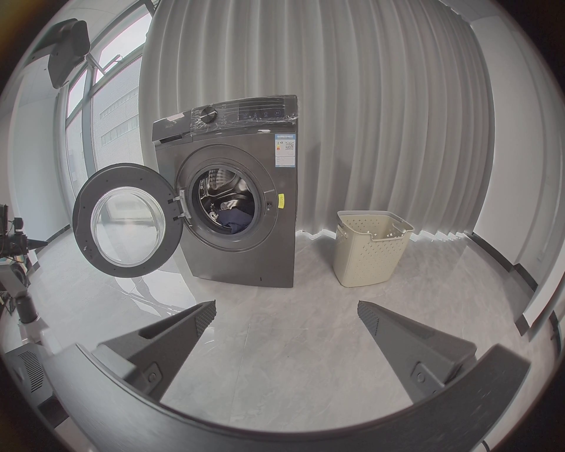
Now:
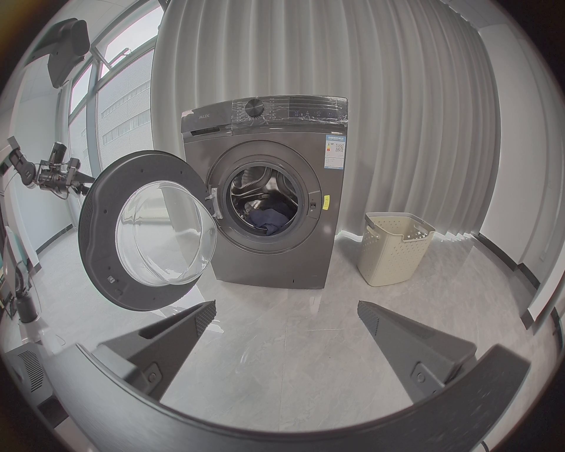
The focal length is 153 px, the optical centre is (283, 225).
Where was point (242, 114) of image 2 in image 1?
[199, 121]
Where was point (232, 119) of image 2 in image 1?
[191, 127]
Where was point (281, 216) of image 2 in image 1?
[245, 215]
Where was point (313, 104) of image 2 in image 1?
[260, 105]
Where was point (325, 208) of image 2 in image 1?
[281, 207]
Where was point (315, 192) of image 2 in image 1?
[270, 191]
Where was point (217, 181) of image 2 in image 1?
[183, 183]
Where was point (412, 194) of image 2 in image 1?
[395, 192]
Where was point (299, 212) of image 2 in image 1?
[257, 211]
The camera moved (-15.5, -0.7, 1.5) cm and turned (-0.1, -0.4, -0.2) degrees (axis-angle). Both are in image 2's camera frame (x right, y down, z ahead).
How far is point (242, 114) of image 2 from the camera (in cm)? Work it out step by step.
In image 1: (199, 121)
Lens distortion: too large to triangulate
Depth ≈ 41.0 cm
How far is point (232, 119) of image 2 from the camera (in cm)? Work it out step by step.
In image 1: (191, 127)
Lens distortion: too large to triangulate
Depth ≈ 41.8 cm
